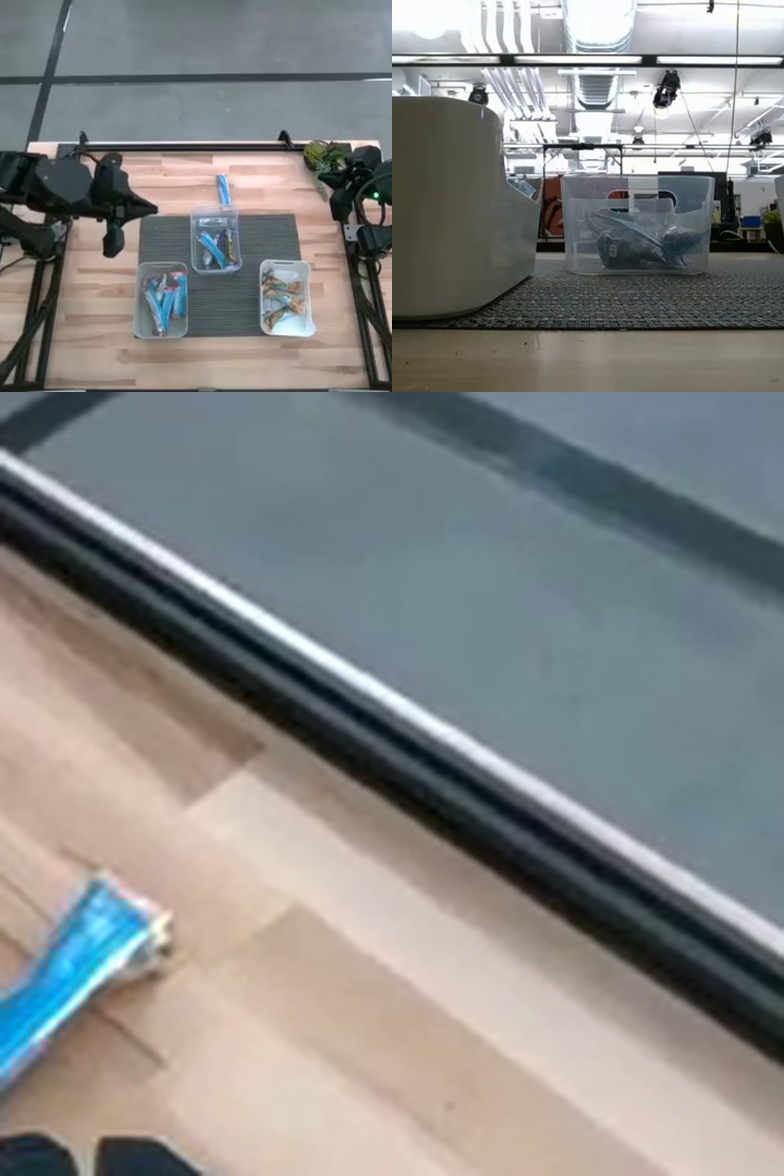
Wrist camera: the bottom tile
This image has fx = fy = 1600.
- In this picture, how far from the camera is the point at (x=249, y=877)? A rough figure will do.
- 2 feet.
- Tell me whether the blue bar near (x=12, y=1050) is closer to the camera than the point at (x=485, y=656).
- Yep.
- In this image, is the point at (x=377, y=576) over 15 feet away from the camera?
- Nope.
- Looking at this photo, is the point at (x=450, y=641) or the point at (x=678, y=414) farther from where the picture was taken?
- The point at (x=678, y=414).
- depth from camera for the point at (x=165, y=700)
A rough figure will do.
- 2 feet.
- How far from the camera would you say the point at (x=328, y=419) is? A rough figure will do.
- 7 feet.
